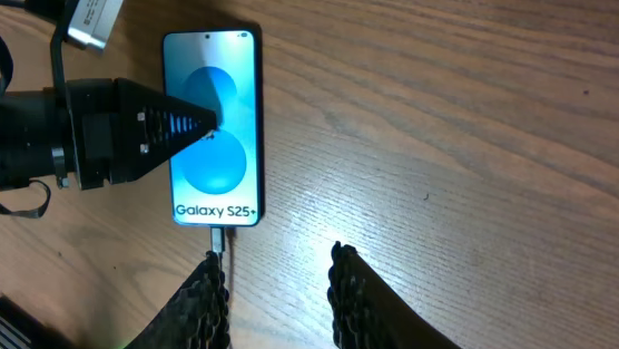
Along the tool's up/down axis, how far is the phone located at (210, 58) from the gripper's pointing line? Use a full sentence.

In gripper coordinates, the vertical delta from the gripper's pointing axis to the phone located at (210, 58) is 2.2 cm up.

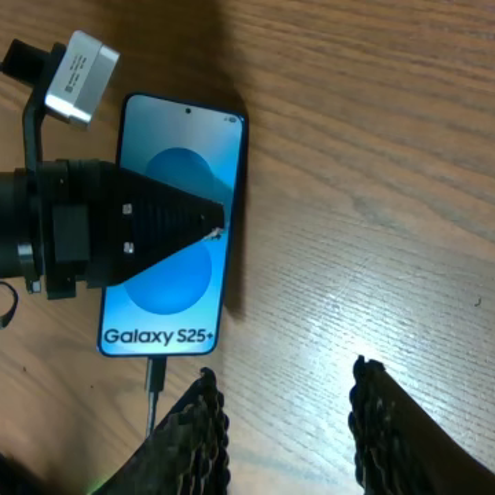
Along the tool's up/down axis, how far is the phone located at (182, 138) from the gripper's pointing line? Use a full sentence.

In gripper coordinates, the vertical delta from the gripper's pointing axis to the phone located at (182, 138) is 1.9 cm up.

